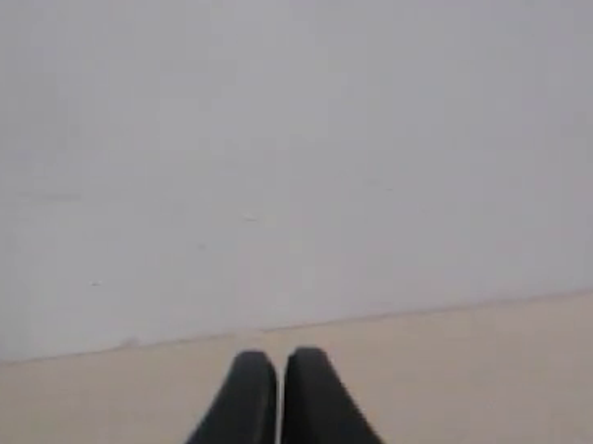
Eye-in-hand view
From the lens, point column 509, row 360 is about 23.4 inches away.
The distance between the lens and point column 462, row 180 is 24.1 inches.
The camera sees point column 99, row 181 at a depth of 24.3 inches.
